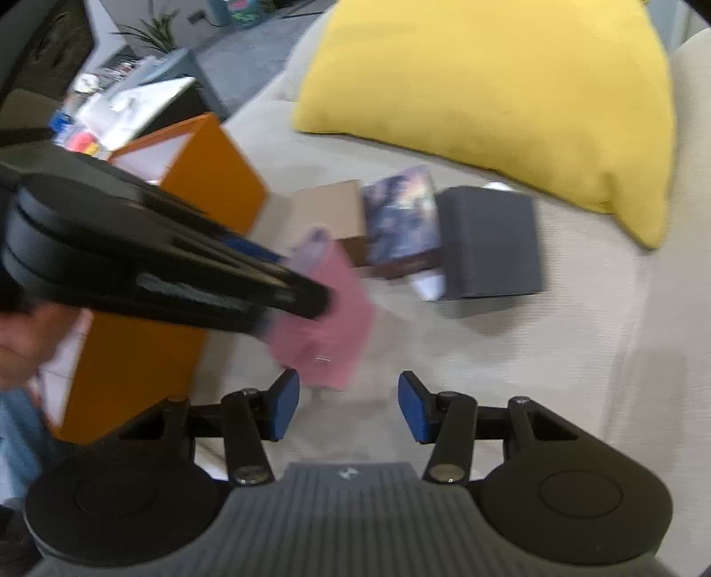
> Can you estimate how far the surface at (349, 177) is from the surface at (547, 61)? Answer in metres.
0.221
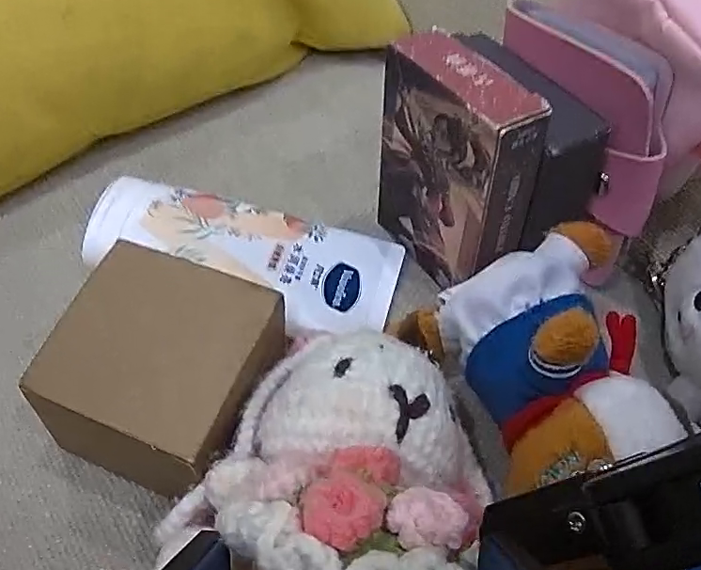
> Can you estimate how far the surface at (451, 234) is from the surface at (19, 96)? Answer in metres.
0.181
